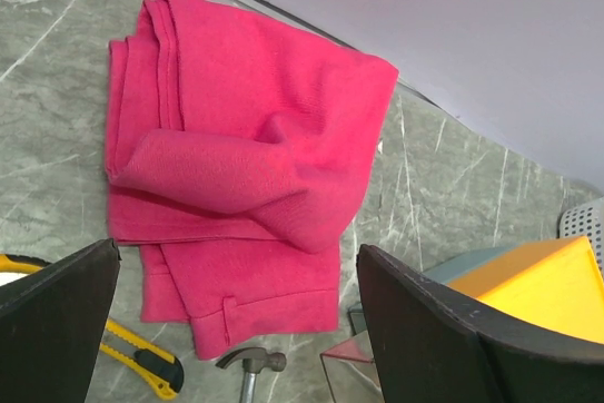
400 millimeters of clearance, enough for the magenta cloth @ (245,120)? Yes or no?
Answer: yes
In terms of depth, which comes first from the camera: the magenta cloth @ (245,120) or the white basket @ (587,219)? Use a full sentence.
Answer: Comparing the magenta cloth @ (245,120) with the white basket @ (587,219), the nearer to the camera is the magenta cloth.
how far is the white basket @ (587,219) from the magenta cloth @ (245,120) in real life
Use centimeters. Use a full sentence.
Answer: The segment joining the magenta cloth @ (245,120) and the white basket @ (587,219) has a length of 59.7 centimeters.
